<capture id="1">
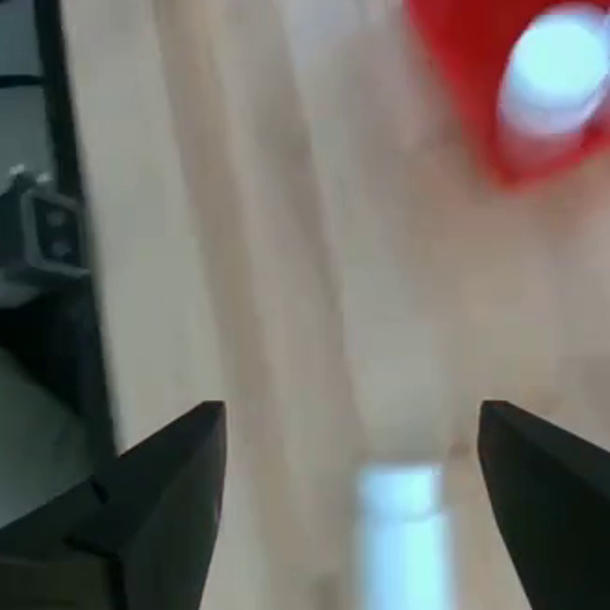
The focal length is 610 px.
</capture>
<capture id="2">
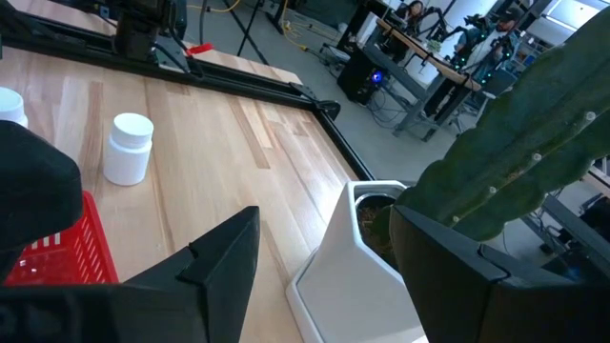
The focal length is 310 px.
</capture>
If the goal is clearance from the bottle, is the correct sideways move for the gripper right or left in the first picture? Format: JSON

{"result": "left"}

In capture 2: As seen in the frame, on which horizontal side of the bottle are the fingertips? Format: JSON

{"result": "right"}

